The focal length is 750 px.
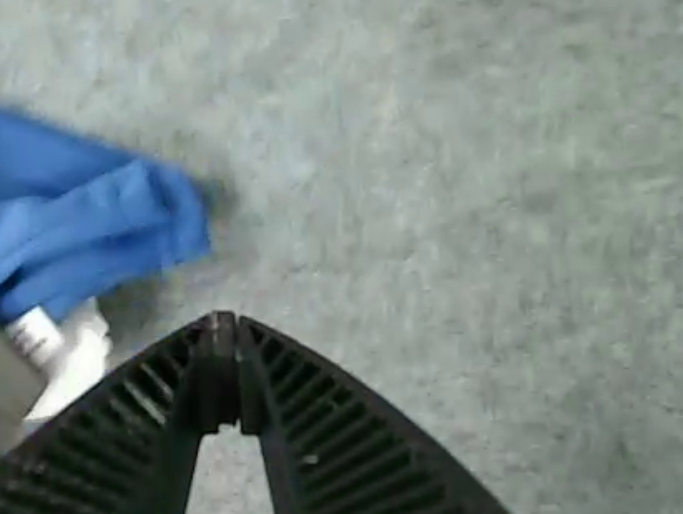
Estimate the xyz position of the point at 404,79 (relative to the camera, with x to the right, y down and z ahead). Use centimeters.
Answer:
(2.2, -6.3, 26.5)

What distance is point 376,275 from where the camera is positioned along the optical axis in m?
0.271

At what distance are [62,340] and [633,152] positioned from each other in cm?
20.1

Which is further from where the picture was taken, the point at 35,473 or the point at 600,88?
the point at 600,88

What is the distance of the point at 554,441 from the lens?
0.280 metres

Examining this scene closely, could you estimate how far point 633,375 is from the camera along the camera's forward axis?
0.279 metres

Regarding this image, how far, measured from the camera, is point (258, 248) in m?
0.269

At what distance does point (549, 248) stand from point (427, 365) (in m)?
0.059

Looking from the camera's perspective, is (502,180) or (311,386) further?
(502,180)

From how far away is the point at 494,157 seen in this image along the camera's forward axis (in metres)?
0.269

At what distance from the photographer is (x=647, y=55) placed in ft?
0.881

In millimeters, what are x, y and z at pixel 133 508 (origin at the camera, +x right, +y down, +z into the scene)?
(-24, 28, 86)

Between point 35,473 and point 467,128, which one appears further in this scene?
point 467,128

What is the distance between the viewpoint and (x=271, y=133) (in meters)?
0.265

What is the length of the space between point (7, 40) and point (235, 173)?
9.5cm

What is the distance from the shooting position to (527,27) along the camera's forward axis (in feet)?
0.871

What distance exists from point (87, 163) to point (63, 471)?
7.26 inches

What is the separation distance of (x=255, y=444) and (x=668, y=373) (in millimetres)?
147

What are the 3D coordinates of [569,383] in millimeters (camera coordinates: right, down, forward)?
(79, 44, 278)

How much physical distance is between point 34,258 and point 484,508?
17.4 cm

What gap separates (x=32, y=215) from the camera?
0.727 ft
